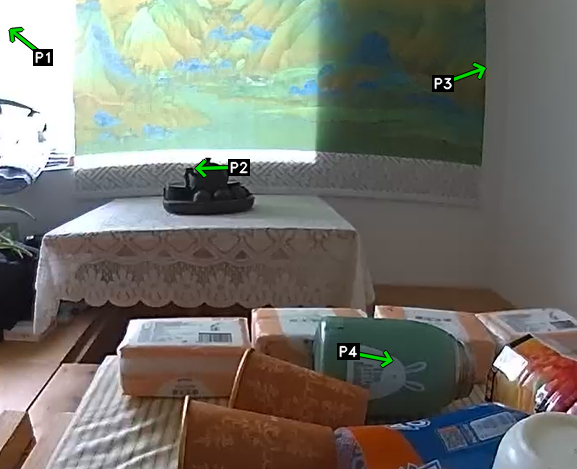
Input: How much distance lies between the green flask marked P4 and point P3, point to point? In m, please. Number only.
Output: 1.73
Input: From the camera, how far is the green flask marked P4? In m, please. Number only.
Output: 0.36
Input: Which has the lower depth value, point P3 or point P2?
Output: point P2
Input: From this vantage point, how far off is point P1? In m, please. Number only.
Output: 1.72
